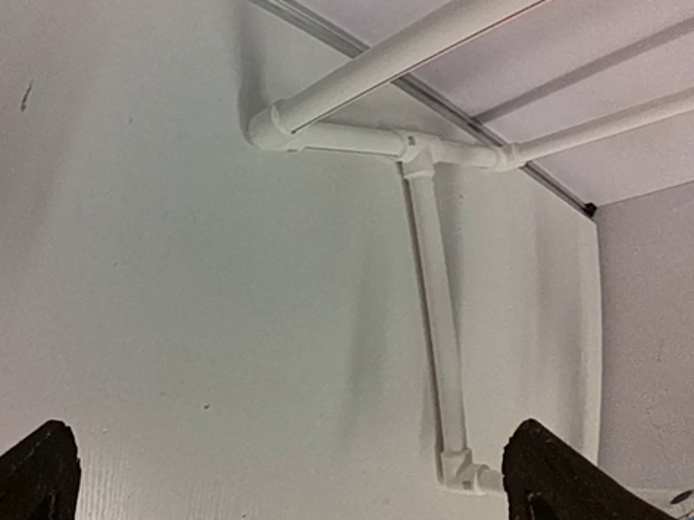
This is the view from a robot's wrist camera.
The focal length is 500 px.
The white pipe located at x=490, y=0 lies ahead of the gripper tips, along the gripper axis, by 200 millimetres.
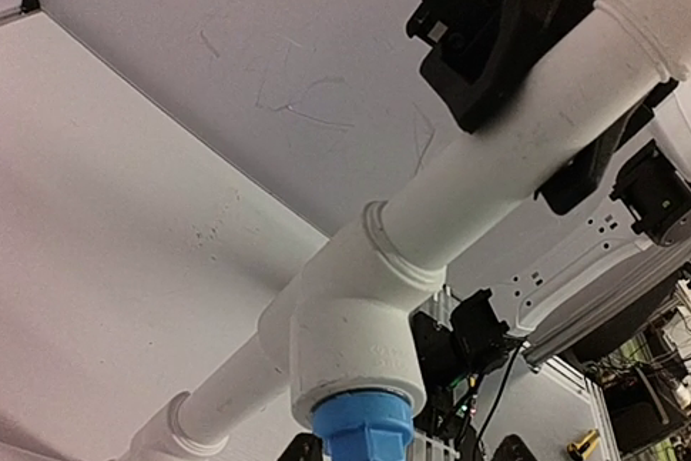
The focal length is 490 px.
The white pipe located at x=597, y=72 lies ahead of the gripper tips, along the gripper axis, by 51 millimetres.
